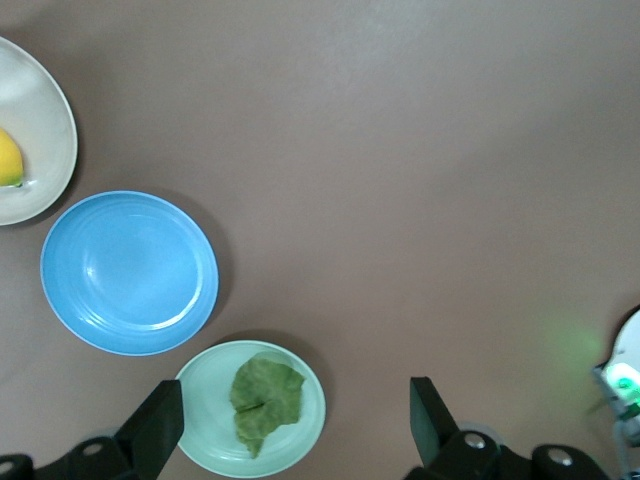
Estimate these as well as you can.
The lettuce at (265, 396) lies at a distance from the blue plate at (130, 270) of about 22.8 cm.
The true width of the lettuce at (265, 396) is 10.4 cm.
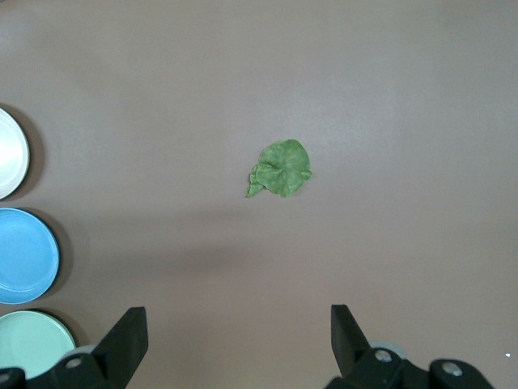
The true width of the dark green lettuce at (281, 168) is 11.3 cm.
